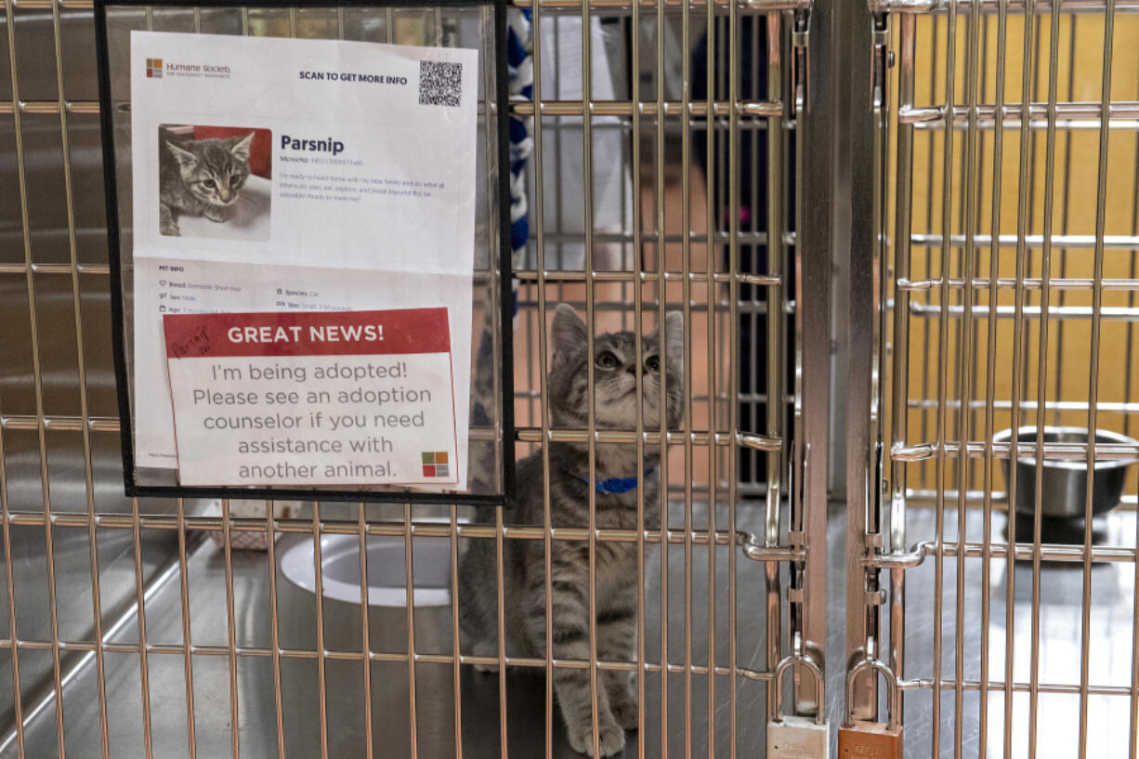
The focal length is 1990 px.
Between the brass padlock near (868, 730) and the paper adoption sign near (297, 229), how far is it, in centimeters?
about 46.2 cm
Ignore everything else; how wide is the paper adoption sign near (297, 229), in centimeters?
about 19.6 cm
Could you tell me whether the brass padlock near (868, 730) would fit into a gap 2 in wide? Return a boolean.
true
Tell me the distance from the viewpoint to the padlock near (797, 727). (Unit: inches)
about 47.6 in
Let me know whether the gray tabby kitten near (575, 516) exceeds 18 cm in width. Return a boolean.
false
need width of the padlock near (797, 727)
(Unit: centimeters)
about 3.5 cm
